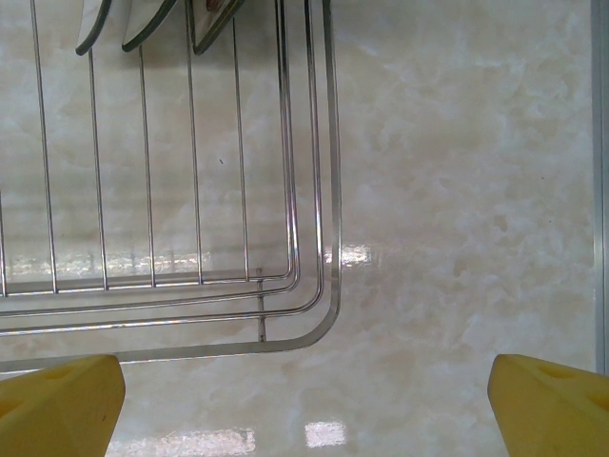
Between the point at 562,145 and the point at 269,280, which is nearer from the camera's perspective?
the point at 269,280

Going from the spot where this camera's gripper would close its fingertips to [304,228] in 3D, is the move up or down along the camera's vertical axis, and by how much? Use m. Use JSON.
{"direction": "up", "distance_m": 0.039}

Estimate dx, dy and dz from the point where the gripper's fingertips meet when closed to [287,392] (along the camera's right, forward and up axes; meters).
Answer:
(-0.013, 0.181, -0.082)

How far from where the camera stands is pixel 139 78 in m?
0.256

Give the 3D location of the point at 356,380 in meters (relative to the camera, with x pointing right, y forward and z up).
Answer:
(0.039, 0.280, -0.111)

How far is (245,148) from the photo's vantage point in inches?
10.46

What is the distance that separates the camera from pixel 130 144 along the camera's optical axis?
0.257 metres

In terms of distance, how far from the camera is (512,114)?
0.943 feet

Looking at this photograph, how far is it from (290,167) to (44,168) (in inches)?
6.59

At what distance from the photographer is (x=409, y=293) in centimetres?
28.2

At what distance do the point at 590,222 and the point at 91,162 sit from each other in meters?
0.380

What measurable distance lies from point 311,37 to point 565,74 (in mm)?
203

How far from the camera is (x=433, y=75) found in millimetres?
280

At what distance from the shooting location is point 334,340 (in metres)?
0.277

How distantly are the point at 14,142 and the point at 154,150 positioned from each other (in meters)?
0.091

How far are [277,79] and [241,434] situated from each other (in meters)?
0.258

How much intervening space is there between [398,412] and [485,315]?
0.101 m

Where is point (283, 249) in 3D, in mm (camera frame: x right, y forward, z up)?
(-16, 271, -12)

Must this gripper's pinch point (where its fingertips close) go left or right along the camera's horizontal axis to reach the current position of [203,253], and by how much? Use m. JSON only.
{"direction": "left", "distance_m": 0.072}

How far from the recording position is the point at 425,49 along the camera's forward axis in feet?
0.914

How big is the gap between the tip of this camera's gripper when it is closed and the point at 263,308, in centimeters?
18.0

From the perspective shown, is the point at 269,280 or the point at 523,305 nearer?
the point at 269,280

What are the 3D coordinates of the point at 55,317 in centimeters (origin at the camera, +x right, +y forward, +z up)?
(-17.1, 25.4, -5.8)

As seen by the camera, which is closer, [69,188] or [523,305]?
[69,188]

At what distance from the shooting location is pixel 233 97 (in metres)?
0.264
